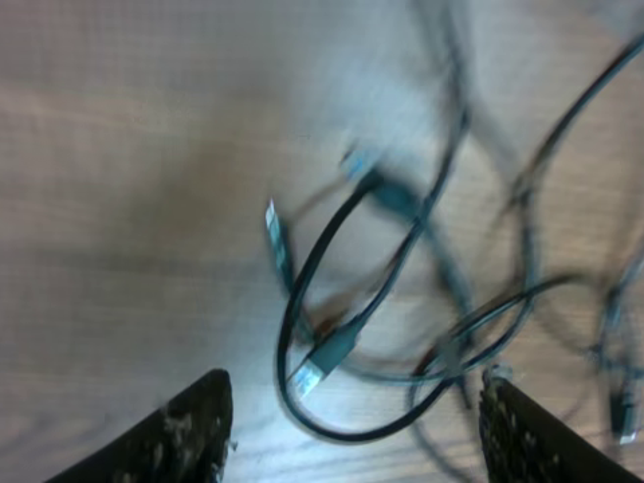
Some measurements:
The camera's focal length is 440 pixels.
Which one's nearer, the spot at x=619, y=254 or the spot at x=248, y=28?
spot at x=248, y=28
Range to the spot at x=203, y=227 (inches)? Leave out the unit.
8.4
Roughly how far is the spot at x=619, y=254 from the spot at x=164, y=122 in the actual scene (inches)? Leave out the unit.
9.6
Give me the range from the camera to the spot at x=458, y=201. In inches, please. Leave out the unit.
8.5
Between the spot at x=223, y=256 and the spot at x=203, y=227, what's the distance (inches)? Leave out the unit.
0.7
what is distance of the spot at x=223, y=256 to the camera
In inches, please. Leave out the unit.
8.5
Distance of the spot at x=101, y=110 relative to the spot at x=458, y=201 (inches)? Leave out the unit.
6.6
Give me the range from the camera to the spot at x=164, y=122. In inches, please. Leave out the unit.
7.8
